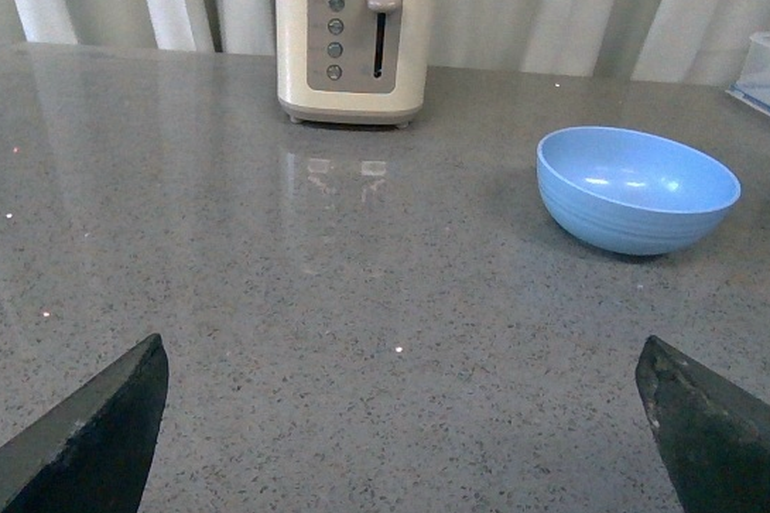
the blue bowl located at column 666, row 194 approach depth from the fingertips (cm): 32
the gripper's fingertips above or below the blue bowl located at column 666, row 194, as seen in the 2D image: below
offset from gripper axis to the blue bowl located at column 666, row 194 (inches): right 10 / down 5
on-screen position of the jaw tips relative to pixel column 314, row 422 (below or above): above
